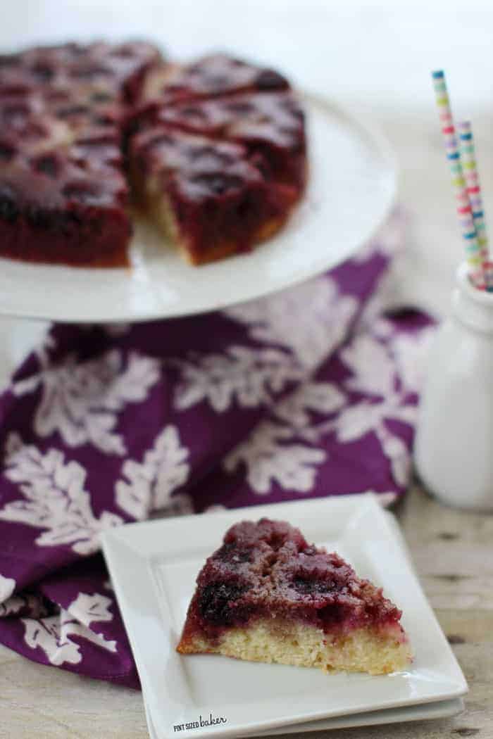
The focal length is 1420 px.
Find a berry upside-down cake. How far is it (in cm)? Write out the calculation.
Location: (292, 607)
Opposite edges: (196, 580), (407, 642)
Apparent span = sqrt((407 - 196)^2 + (642 - 580)^2) = 220 px
Real span: about 8.9 cm
Distance from the camera = focal length * real span / apparent span = 1420 * 8.9 / 220 = 57.4 cm
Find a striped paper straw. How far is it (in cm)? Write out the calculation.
Location: (458, 181)
Opposite edges: (437, 71), (480, 288)
Apparent span = sqrt((480 - 437)^2 + (288 - 71)^2) = 221 px
Real span: about 10.0 cm
Distance from the camera = focal length * real span / apparent span = 1420 * 10.0 / 221 = 64.3 cm
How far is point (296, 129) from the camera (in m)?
0.810
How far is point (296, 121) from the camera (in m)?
0.818
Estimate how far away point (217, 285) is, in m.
0.714
